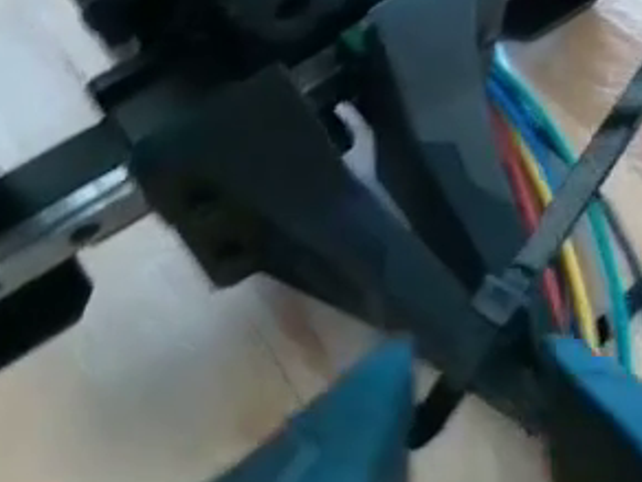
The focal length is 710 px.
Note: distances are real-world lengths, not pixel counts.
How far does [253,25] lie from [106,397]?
99 millimetres

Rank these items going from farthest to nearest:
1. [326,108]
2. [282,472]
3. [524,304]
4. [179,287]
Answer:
[179,287], [326,108], [524,304], [282,472]

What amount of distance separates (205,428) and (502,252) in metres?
0.083

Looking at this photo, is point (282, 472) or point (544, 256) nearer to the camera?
point (282, 472)

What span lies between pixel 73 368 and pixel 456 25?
125mm

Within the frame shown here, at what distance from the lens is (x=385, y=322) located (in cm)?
12.7

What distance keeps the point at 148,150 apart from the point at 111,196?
27 mm

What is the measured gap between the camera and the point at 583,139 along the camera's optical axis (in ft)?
0.552

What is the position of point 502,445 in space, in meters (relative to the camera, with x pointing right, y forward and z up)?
(0.037, 0.142, -0.042)

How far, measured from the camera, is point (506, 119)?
0.572 feet

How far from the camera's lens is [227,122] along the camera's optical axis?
11.8 cm

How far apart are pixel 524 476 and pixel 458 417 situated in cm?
1.8

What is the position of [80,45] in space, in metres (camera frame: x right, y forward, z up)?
(-0.076, 0.242, 0.063)

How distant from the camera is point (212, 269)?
14.9cm

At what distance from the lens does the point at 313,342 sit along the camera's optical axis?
16.7cm

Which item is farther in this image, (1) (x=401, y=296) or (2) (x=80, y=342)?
(2) (x=80, y=342)

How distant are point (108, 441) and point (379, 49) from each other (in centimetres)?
11.0

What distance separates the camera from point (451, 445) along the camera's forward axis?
0.146m

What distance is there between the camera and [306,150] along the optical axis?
12.2 cm

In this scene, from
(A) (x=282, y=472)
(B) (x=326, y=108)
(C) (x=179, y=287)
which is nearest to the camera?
(A) (x=282, y=472)

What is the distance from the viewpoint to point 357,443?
6.9 cm

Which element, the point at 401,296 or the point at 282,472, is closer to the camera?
the point at 282,472

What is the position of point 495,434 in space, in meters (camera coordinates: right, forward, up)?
(0.036, 0.144, -0.040)
